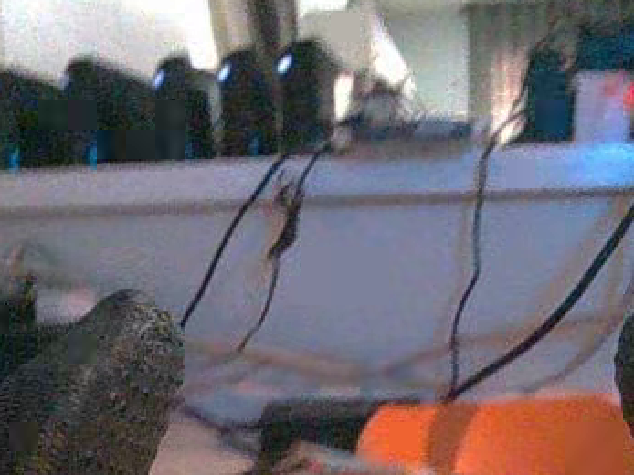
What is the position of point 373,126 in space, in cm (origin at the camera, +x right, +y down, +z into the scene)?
(4.2, -8.0, 54.6)

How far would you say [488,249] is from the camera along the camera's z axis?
22.19 inches

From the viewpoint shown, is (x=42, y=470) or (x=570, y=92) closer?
(x=42, y=470)

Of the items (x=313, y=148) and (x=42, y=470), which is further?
(x=313, y=148)

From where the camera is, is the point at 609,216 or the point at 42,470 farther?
the point at 609,216

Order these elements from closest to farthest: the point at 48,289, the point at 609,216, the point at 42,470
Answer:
the point at 42,470
the point at 609,216
the point at 48,289

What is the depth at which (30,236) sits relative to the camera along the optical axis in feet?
2.273

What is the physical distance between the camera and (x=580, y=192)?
545 mm

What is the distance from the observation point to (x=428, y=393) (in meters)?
0.575

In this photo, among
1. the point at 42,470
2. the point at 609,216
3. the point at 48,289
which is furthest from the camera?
the point at 48,289

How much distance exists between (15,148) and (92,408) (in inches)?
28.29

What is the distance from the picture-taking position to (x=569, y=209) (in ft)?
1.800

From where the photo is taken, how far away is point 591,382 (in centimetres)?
56.2

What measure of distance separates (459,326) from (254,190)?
0.197 metres

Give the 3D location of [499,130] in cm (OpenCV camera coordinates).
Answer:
(14.8, -8.6, 59.9)

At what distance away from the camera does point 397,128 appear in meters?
0.541

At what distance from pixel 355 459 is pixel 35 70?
73.7 centimetres

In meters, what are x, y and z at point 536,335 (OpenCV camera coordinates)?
(0.150, 0.067, 0.497)

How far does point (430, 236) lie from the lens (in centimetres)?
57.8

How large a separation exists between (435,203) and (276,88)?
0.634ft

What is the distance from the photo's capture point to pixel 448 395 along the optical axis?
0.558 m

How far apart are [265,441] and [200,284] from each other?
0.151 meters

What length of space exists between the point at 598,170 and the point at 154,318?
49.9 centimetres
